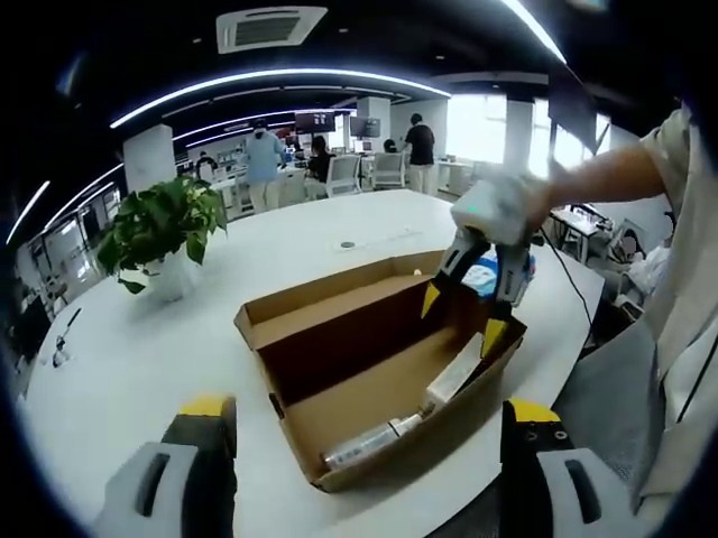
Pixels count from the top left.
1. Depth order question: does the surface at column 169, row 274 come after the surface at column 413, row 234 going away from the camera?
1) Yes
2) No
2
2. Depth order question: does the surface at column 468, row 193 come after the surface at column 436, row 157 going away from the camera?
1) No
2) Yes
1
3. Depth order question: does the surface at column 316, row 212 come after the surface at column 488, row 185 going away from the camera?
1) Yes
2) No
1
